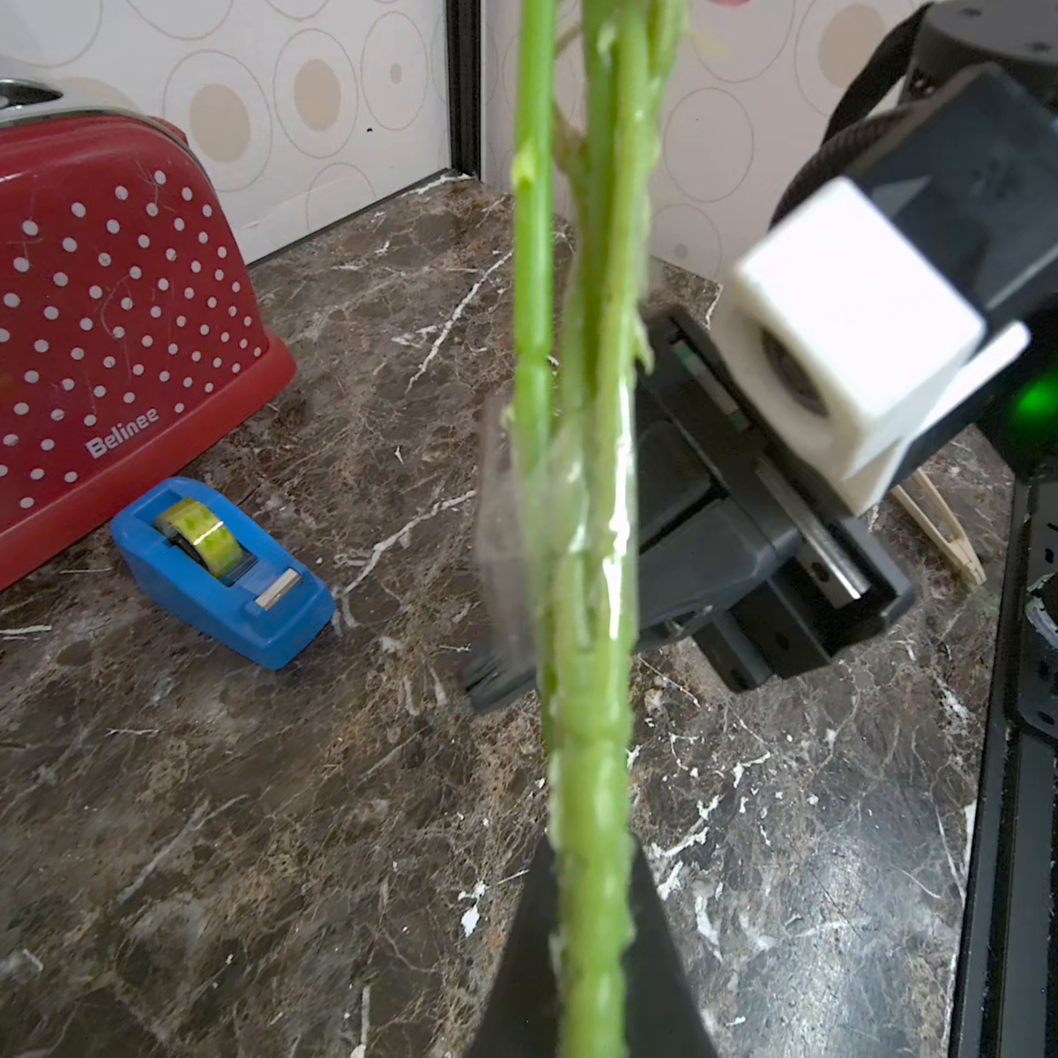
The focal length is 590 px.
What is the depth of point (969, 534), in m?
0.48
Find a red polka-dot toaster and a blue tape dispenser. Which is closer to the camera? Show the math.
Red polka-dot toaster: pixel (6, 339), depth ~ 29.2 cm
Blue tape dispenser: pixel (212, 567), depth ~ 32.9 cm
Compare the depths: 29.2 < 32.9
Closer: red polka-dot toaster
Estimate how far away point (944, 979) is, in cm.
29.6
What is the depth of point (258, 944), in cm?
26.7
